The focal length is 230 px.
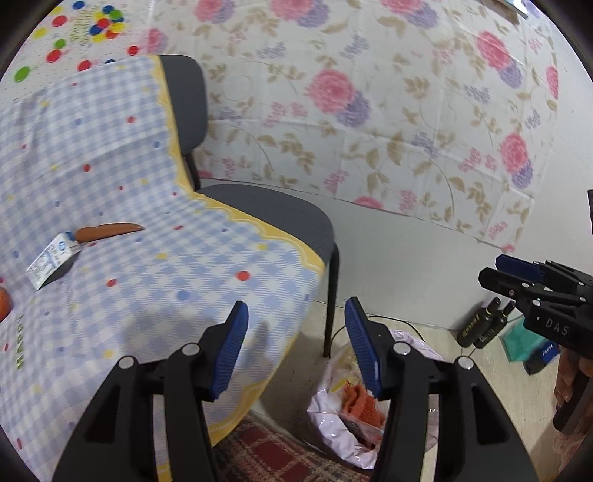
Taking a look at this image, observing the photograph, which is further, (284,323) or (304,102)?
(304,102)

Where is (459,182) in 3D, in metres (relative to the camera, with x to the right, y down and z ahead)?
(0.411, -0.171, 0.448)

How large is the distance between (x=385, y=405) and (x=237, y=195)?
507mm

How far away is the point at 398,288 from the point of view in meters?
0.690

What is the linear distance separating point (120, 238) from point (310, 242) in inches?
12.52

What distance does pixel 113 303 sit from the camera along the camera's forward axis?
19.2 cm

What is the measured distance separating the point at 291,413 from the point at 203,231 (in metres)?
0.530

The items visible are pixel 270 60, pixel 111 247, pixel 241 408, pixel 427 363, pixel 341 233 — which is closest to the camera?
pixel 427 363

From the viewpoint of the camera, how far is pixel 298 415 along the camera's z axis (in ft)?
1.682

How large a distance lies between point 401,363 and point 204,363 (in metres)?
0.069

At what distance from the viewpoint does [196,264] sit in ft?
0.872

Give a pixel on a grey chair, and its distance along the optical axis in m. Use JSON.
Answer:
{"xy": [267, 215], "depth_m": 0.366}

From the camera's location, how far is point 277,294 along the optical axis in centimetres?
24.9

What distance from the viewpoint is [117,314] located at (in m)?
0.182

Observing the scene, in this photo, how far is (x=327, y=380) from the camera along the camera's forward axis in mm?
334

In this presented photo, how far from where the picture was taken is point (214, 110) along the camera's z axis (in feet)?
1.724

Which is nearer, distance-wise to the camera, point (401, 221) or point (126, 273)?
point (126, 273)

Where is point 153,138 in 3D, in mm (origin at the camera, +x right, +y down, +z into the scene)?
(-294, -231, 364)
